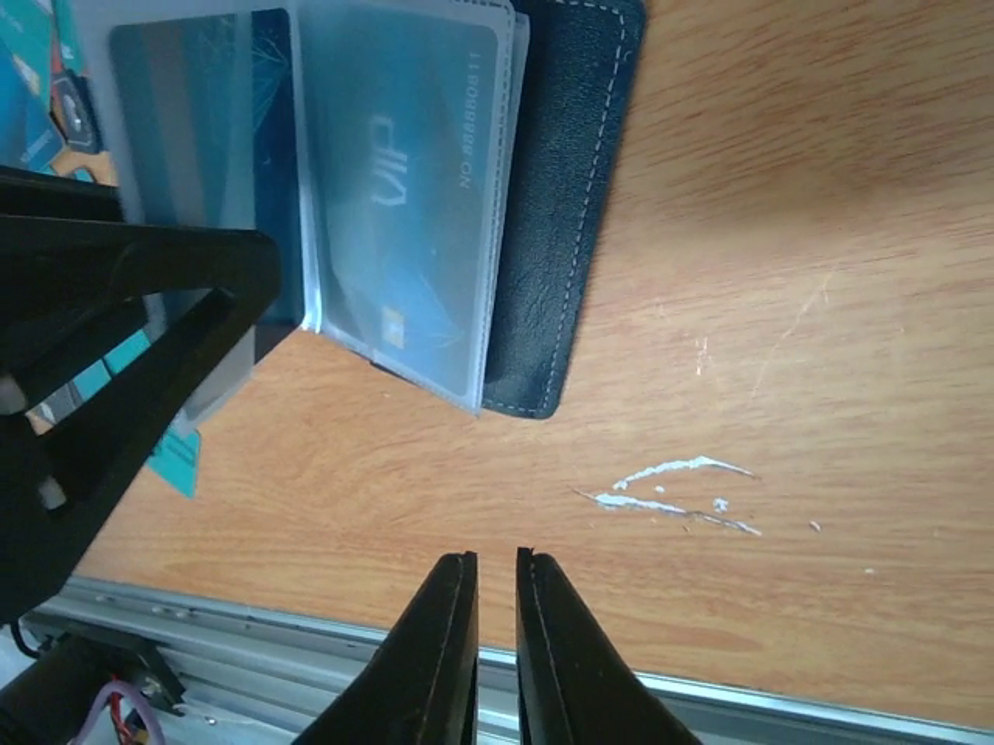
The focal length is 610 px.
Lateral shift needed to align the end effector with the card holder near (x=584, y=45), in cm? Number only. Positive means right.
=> +1.7
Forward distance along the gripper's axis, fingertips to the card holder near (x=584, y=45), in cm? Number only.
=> 6.5
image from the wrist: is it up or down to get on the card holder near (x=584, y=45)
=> up
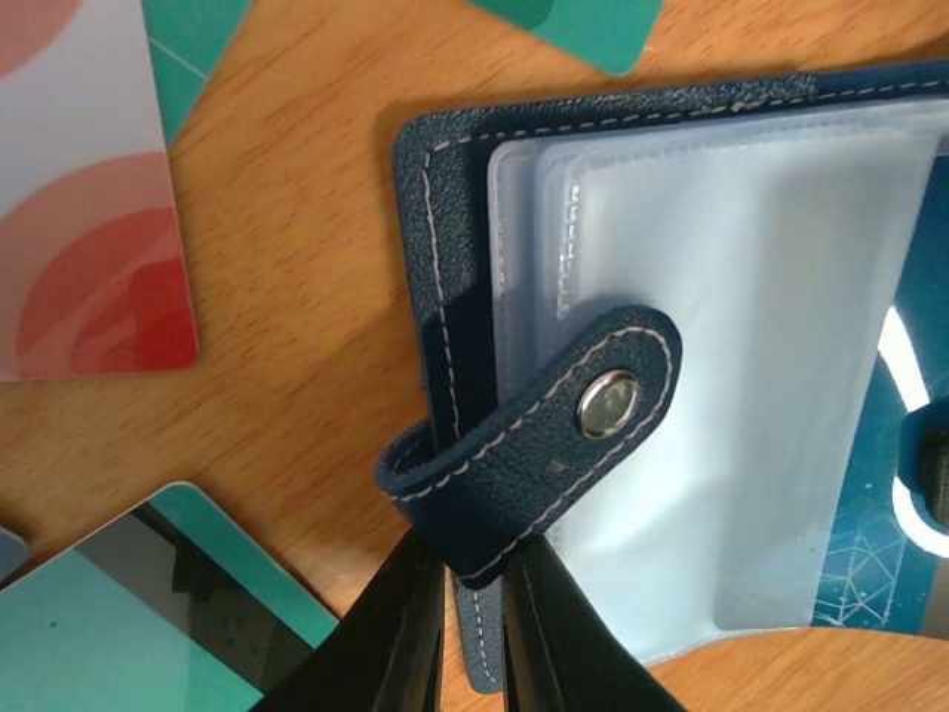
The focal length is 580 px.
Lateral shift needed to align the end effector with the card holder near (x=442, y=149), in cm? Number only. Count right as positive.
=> -0.4
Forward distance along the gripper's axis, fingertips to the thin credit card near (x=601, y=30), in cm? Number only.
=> 1.1
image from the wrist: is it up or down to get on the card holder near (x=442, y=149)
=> up
